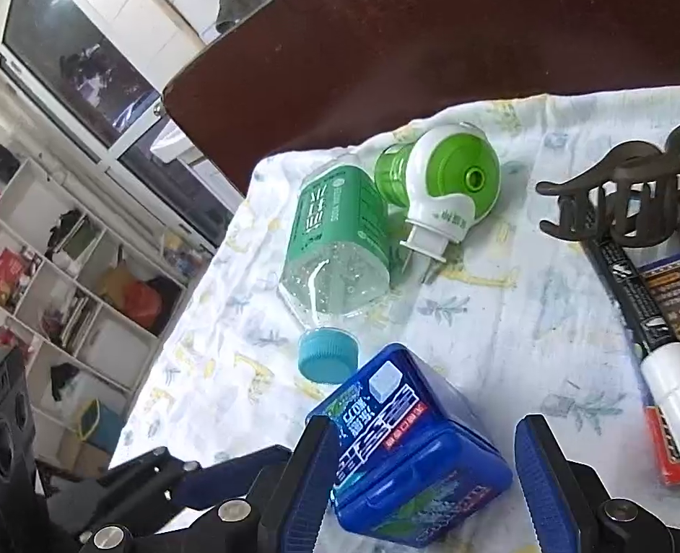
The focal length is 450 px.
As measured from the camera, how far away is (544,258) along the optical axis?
20.7 centimetres

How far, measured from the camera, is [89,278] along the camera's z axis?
80.80 inches

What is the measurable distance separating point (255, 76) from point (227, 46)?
0.038 metres

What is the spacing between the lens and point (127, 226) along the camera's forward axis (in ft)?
7.122

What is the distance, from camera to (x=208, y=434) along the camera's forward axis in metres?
0.301

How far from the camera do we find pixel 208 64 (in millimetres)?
372

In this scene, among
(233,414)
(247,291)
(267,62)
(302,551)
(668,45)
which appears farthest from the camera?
(247,291)

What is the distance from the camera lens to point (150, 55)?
1119mm

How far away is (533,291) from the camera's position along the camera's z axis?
0.200m

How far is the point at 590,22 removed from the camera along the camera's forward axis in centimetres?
19.1

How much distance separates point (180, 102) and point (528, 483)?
47.8 cm

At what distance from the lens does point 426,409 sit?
13.6 cm

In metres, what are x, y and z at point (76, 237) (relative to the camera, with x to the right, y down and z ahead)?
(-1.364, -0.216, 1.985)

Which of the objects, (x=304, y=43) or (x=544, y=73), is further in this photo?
(x=304, y=43)

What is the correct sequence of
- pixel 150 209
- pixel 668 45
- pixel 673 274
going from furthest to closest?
pixel 150 209, pixel 668 45, pixel 673 274

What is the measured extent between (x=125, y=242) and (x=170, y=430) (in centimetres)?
211.2

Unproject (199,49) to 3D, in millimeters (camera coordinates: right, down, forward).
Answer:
(-401, -603, 1045)

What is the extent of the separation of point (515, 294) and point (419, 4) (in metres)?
0.188

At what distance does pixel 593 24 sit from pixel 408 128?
15.4 centimetres

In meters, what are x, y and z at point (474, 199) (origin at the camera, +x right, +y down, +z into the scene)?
(0.072, -0.043, 0.232)

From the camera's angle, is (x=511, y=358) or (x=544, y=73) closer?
(x=511, y=358)

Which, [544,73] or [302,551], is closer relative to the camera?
[302,551]

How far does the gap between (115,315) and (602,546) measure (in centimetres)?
243.2
